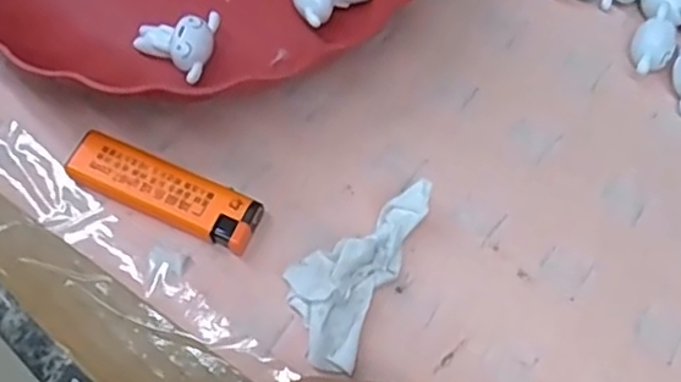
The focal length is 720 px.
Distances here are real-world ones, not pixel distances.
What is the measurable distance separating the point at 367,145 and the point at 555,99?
8.8 cm

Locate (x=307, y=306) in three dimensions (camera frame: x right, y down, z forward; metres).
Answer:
(-0.013, 0.045, 0.280)

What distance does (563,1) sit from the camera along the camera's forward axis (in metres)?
0.34

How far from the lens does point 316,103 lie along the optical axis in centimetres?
32.6

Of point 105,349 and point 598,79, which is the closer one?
point 105,349

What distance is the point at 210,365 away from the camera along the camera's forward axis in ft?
0.93

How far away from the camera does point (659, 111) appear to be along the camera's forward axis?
1.052 ft

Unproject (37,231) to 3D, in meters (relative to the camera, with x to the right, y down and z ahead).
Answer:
(-0.125, 0.017, 0.305)

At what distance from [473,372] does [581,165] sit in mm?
104

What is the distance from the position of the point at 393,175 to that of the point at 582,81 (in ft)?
0.33

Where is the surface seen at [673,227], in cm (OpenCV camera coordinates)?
(14.2, 1.6, 30.1)

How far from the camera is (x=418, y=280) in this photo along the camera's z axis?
0.29 m

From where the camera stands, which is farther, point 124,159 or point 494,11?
point 494,11

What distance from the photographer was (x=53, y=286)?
0.980 feet

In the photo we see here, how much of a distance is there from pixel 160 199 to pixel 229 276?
0.04 meters

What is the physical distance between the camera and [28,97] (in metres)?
0.33

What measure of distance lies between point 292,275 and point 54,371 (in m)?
0.10

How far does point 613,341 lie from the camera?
0.926ft

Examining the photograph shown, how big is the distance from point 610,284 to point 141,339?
0.625 ft

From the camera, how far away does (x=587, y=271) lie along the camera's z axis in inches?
11.56
